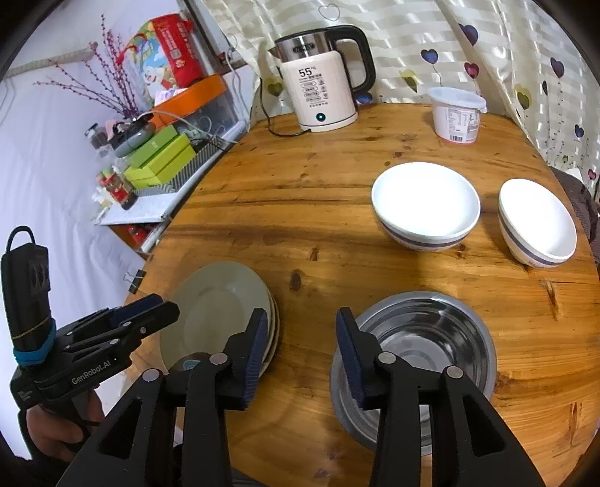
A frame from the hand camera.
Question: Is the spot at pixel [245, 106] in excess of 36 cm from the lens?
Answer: Yes.

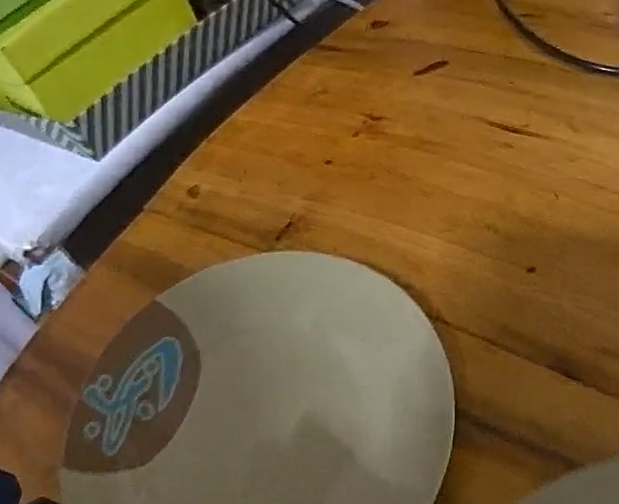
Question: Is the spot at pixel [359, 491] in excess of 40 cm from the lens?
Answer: No.

